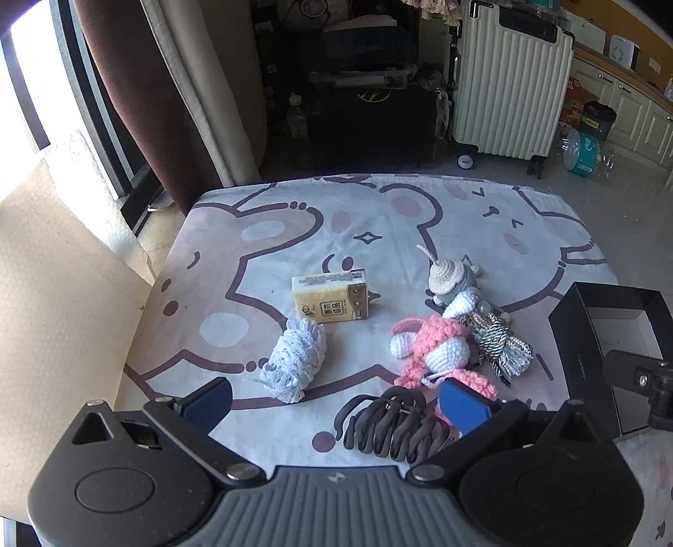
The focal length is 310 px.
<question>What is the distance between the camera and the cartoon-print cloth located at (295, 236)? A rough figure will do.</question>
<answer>429 mm</answer>
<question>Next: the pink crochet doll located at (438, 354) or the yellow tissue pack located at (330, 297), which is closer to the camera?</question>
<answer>the pink crochet doll</answer>
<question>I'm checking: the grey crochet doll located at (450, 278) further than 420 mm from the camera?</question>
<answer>no</answer>
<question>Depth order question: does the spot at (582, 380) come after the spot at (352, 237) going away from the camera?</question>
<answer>no</answer>
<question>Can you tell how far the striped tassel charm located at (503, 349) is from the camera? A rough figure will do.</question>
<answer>269 mm</answer>
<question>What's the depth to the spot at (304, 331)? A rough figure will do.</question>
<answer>292 mm</answer>
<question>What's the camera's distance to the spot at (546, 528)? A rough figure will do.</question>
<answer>37 mm</answer>
